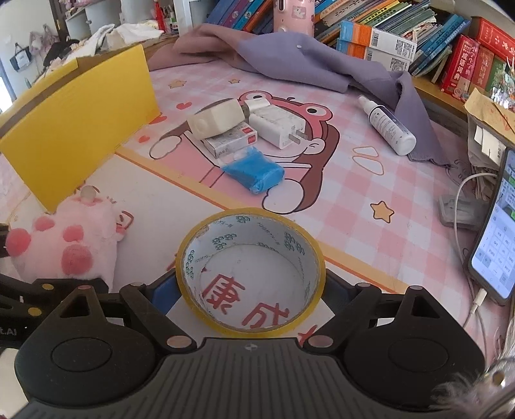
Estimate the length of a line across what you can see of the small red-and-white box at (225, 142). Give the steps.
Actual size ≈ 5.7 cm
Edges: (209, 151), (255, 129)
Size in the image = sqrt((255 - 209)^2 + (151 - 129)^2) = 51 px
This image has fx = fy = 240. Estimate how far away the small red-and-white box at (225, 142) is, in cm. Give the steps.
Distance from the camera = focal length * actual size / size in the image = 240 * 5.7 / 51 = 26.8 cm
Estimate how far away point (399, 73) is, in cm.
29.1
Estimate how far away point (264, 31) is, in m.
0.466
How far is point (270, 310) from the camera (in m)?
0.161
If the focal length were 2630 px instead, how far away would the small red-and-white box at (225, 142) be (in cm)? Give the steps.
Distance from the camera = focal length * actual size / size in the image = 2630 * 5.7 / 51 = 293.9 cm
